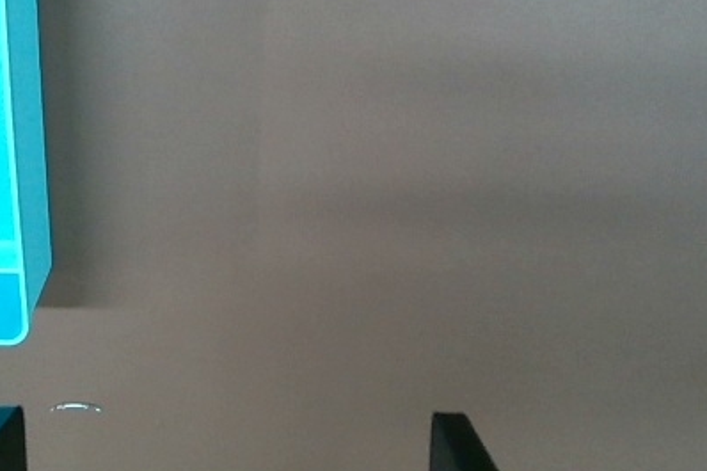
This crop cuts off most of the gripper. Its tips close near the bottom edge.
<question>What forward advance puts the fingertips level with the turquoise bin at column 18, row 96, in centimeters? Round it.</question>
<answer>Roughly 31 centimetres</answer>
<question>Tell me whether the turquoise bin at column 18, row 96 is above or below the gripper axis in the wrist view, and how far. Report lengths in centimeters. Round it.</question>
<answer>10 centimetres up</answer>
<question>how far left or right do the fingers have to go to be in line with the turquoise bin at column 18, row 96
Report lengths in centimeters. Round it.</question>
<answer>16 centimetres left</answer>
